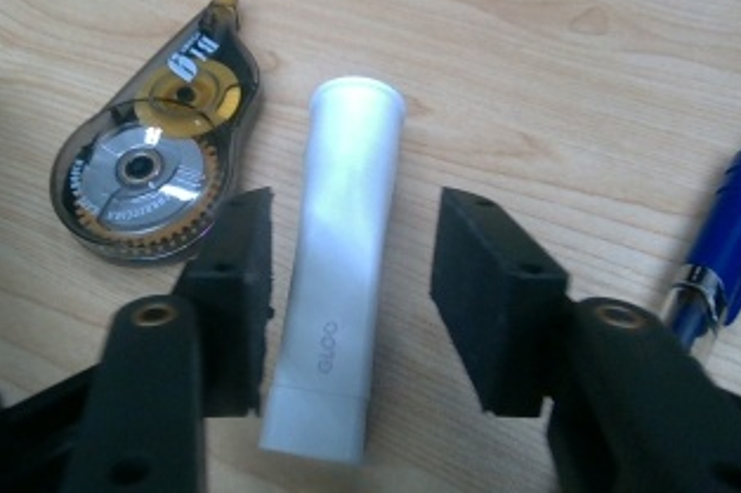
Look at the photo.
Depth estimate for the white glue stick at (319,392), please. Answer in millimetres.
The white glue stick at (319,392) sits about 90 mm away.
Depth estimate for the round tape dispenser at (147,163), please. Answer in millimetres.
The round tape dispenser at (147,163) sits about 137 mm away.
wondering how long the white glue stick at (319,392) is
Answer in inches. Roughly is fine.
Looks like 3 in.
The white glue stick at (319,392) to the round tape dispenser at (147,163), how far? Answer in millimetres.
79 mm or so.
